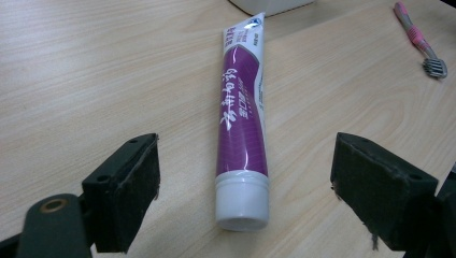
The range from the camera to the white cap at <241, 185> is 117 millimeters.
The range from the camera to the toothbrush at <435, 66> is 278 millimeters.
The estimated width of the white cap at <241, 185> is 26 millimeters.
